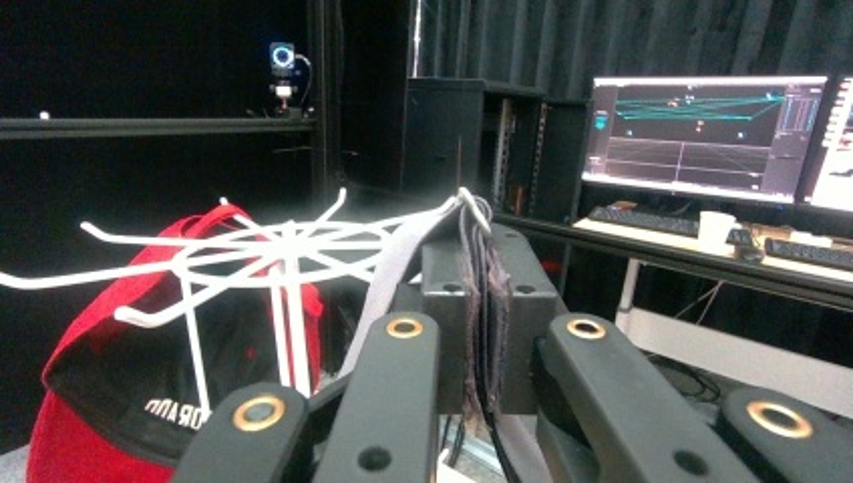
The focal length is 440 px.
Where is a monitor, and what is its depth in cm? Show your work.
Pixel: (707, 135)
Edges: (704, 77), (704, 194)
Span in the image = 194 - 77 = 117 px
Actual span ≈ 34.4 cm
Distance = focal length · actual span / span in the image = 440 · 34.4 / 117 = 129.4 cm
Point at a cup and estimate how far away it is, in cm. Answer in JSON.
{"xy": [715, 222], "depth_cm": 108.9}
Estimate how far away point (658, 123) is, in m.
1.365
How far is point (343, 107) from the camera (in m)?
1.500
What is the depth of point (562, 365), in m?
0.068
